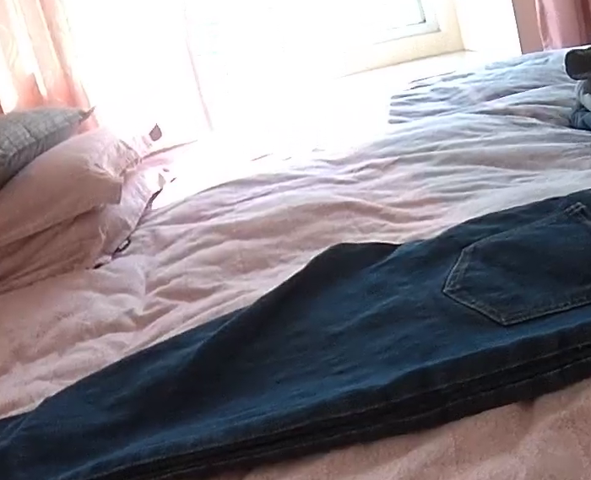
Question: Is point [128, 202] more in the foreground than the jeans at [290, 366]? (Y/N)
Answer: N

Question: Tell me the distance from the camera to point [317, 364]. Use a full sentence.
Answer: The estimated depth of point [317, 364] from the camera is 44.2 centimetres.

Question: camera distance: point [391, 147] less than point [97, 407]? (Y/N)
Answer: N

Question: Now determine: point [436, 318] or point [423, 53], which is farther from the camera? Use a full sentence.
Answer: When point [436, 318] and point [423, 53] are compared by camera distance, the farther is point [423, 53].

Question: Looking at this photo, what's the depth of point [340, 461]? Use a full sentence.
Answer: Seen from the camera, point [340, 461] lies at a depth of 33.3 centimetres.

